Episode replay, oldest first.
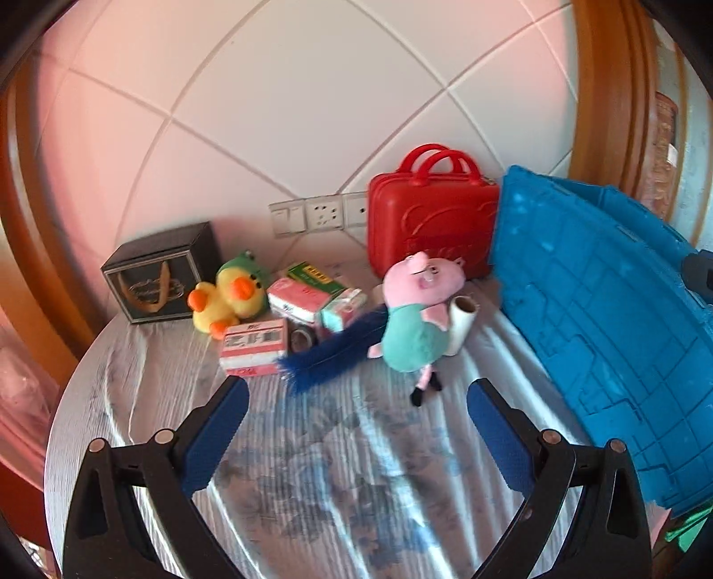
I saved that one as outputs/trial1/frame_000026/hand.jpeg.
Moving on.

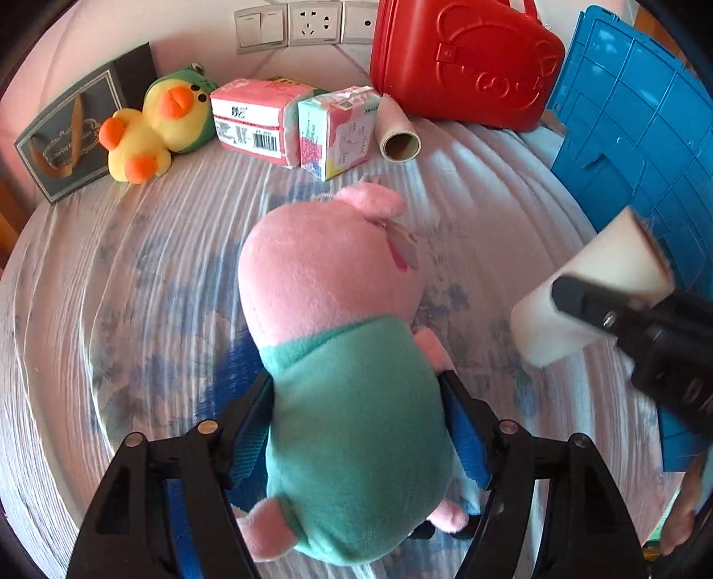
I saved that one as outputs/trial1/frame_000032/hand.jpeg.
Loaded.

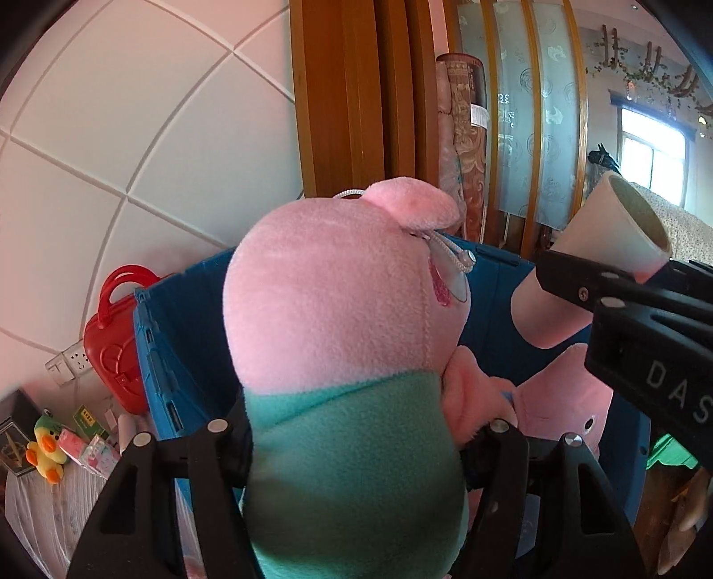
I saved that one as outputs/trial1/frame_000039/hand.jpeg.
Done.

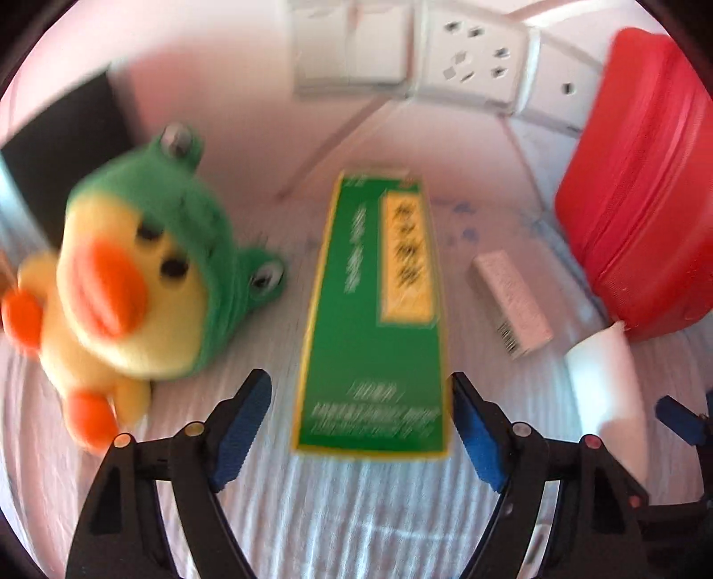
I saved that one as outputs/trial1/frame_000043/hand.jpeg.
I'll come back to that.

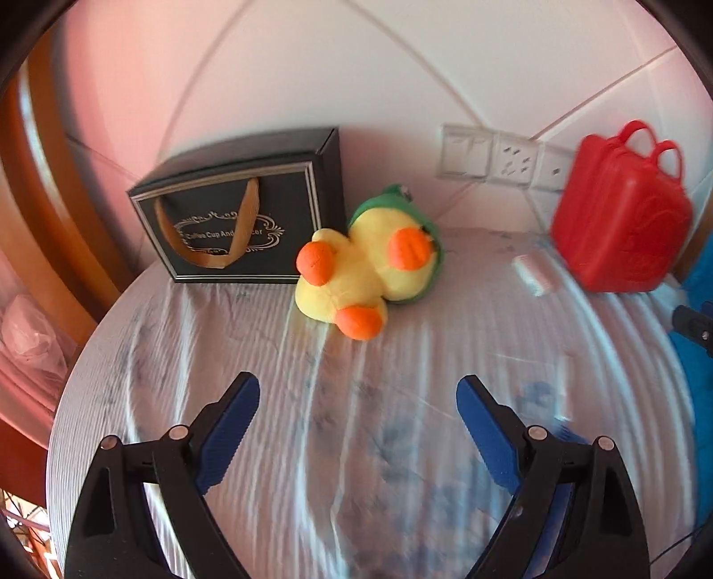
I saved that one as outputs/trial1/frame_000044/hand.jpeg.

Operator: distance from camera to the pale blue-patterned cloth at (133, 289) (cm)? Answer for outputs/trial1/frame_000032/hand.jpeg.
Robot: Approx. 18.9 centimeters.
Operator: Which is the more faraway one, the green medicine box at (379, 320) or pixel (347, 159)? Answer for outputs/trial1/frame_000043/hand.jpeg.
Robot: Pixel (347, 159).
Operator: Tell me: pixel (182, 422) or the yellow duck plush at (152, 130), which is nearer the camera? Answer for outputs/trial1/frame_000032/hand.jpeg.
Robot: Pixel (182, 422).
